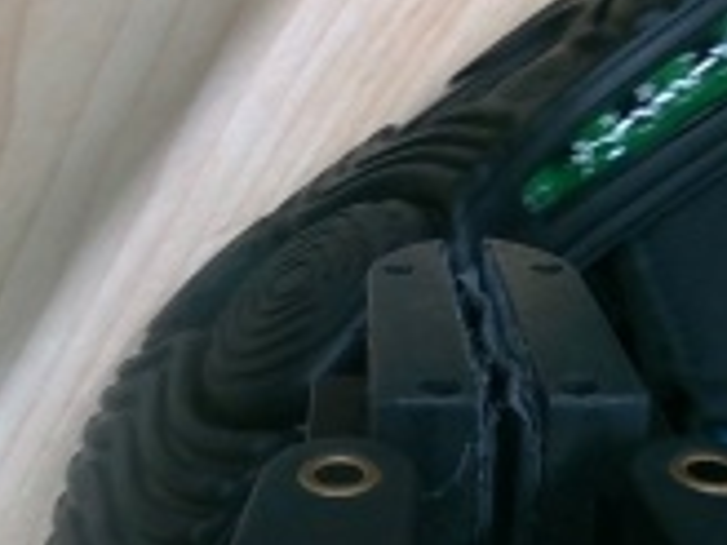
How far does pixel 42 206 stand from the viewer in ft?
0.656

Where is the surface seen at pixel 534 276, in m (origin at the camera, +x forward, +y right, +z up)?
(0.110, 0.020, -0.001)

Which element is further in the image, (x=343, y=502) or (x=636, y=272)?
(x=636, y=272)

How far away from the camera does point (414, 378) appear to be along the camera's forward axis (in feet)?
0.288

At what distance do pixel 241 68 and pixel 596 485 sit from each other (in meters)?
0.148

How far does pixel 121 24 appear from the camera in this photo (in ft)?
0.694

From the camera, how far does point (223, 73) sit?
0.210m

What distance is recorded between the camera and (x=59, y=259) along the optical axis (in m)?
0.197

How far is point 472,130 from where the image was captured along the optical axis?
147mm

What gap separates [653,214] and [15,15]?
0.141m

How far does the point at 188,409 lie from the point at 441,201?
4.5cm

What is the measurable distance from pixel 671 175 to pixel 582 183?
15 millimetres

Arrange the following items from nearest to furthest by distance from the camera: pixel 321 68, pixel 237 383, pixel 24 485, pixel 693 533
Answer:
pixel 693 533 < pixel 237 383 < pixel 24 485 < pixel 321 68

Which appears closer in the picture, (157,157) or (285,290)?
(285,290)

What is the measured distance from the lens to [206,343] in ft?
0.462

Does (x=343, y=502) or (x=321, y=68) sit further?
(x=321, y=68)

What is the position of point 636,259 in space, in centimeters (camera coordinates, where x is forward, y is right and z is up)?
(14.7, 4.2, 0.2)

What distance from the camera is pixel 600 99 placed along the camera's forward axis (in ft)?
0.464

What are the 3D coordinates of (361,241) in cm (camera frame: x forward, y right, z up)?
(13.7, 0.0, 0.4)

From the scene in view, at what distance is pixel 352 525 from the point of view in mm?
72

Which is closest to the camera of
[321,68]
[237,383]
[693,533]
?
[693,533]

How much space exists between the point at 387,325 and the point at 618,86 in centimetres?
6.5
